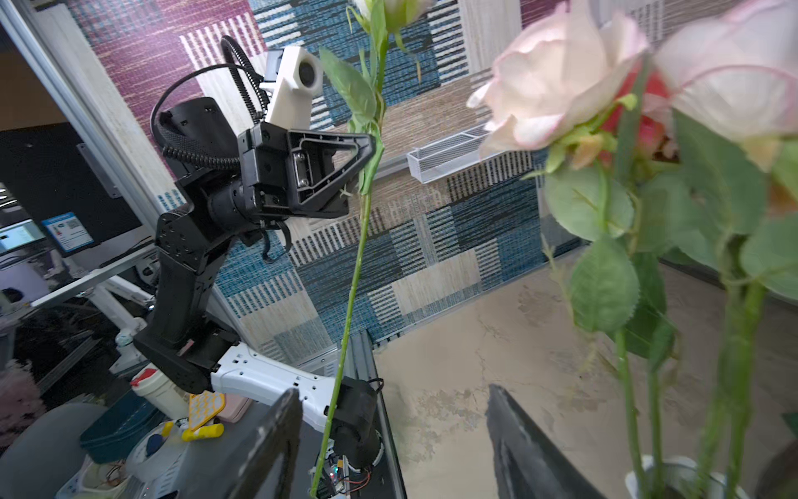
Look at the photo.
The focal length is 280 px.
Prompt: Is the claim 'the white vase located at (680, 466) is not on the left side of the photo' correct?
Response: Yes.

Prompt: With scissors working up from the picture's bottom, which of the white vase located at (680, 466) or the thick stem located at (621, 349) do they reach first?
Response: The white vase.

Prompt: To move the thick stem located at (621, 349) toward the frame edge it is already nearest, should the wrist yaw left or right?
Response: Left.

